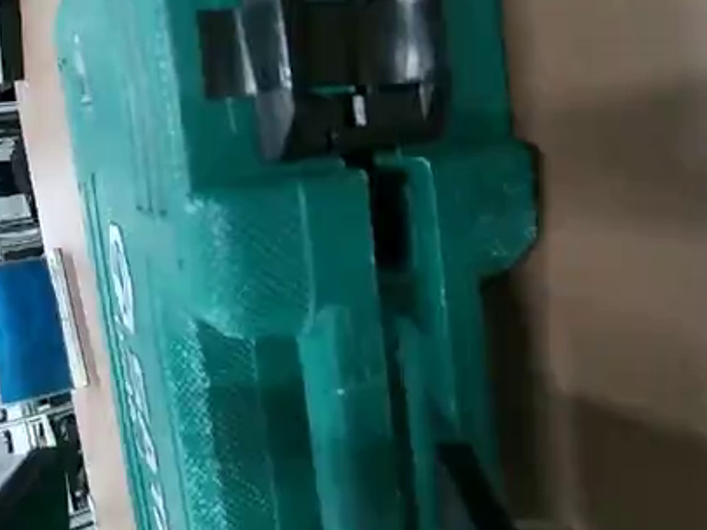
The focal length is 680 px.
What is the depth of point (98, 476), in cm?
127.9
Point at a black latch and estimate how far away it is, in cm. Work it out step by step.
Location: (335, 39)
Opposite edges: (202, 54), (443, 32)
Span in pixels = sqrt((443 - 202)**2 + (54 - 32)**2) = 242 px
Physical span ~ 5.2 cm
Depth = focal length * physical span / span in pixels = 680 * 5.2 / 242 = 14.6 cm
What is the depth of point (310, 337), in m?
0.147
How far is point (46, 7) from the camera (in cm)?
85.7
